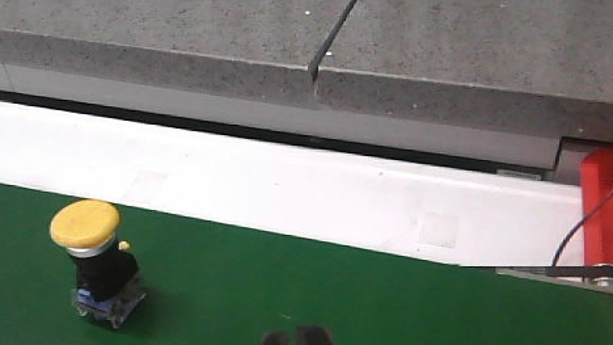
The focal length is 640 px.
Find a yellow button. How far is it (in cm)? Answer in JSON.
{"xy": [85, 224], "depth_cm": 36.6}
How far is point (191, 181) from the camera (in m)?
0.616
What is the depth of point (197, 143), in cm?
66.3
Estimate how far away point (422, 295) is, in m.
0.403
